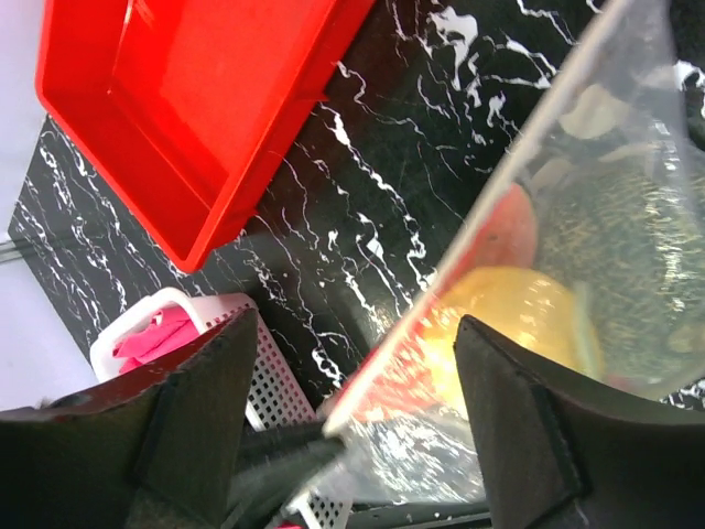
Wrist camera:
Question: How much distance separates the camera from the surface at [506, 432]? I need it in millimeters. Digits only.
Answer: 101

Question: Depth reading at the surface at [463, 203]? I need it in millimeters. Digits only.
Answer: 349

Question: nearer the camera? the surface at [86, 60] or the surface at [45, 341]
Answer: surface at [86, 60]

